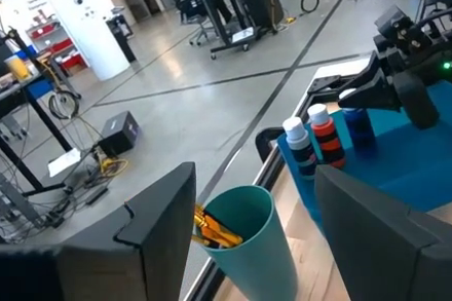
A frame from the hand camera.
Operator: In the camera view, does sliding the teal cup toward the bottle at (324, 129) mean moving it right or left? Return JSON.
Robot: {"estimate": "right"}
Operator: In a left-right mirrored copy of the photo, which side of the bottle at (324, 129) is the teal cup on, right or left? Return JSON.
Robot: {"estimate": "right"}
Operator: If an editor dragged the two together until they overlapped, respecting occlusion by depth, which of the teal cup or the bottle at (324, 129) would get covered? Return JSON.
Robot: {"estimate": "the bottle"}
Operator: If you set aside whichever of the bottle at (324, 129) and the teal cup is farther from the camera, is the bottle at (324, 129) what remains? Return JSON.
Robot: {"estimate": "no"}
